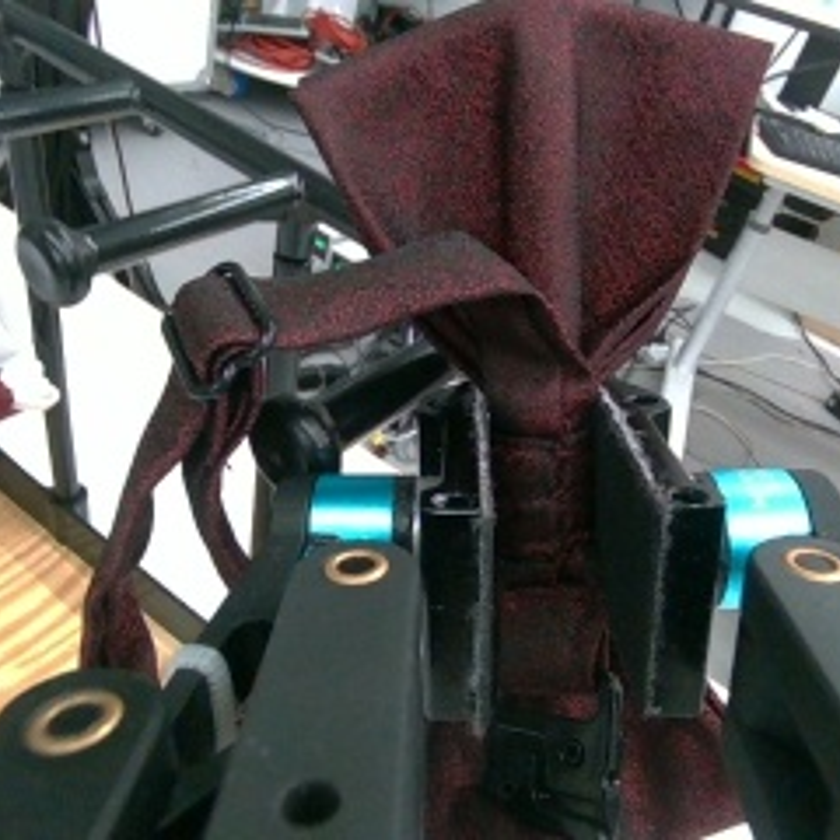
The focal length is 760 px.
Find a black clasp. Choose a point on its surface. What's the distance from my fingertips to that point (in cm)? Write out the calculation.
Where the fingertips would meet: pixel (518, 463), depth ≈ 11.2 cm
Black clasp: pixel (554, 757), depth ≈ 9.4 cm
Forward = object depth - fingertip depth = 9.4 - 11.2 = -1.8 cm
Right of the fingertips ≈ 0.3 cm
Down from the fingertips ≈ 3.6 cm
Total distance = √(forward² + right² + down²) = √((-1.8)² + 0.3² + 3.6²) = 4.0 cm
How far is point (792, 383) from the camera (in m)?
2.034
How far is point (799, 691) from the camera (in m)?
0.058
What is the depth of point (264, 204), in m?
0.131
